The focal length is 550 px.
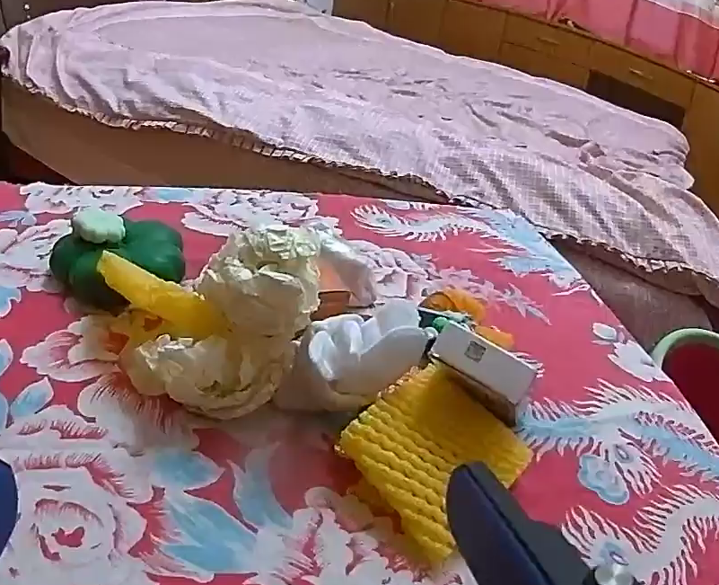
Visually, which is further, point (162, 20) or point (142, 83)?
point (162, 20)

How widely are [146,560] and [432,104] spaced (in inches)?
49.62

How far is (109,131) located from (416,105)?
0.721 metres

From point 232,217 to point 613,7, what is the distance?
3217mm

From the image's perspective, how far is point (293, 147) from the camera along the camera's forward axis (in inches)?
38.00

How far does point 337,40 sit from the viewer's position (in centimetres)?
197.2

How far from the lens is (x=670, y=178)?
1.161 metres

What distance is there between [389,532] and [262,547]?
58 mm

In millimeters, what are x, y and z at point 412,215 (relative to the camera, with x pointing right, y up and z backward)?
(53, 75, -536)

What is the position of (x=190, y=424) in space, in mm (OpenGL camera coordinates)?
(-83, -67, -262)

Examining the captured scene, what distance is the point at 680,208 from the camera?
85.5 centimetres

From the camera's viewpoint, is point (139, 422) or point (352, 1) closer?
point (139, 422)

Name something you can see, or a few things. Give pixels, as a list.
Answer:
- yellow foam net (422, 447)

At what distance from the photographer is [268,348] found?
256mm

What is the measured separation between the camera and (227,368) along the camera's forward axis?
0.845ft

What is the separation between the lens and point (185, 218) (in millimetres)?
445

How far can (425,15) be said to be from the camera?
3030 mm

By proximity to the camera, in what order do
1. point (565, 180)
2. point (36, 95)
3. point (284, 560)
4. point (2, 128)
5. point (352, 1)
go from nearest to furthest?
point (284, 560)
point (565, 180)
point (36, 95)
point (2, 128)
point (352, 1)
